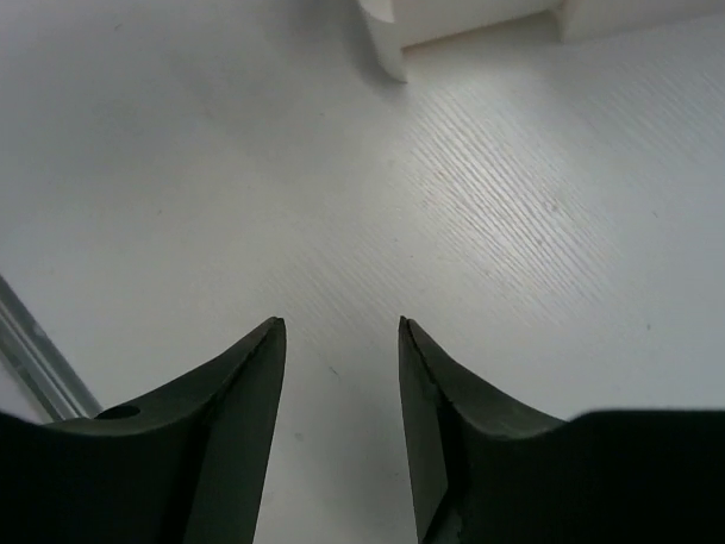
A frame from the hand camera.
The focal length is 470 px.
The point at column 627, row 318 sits 11.1 in from the camera.
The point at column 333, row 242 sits 12.4 in from the camera.
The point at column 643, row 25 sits 11.1 in from the camera.
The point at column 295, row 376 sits 12.6 in from the camera.
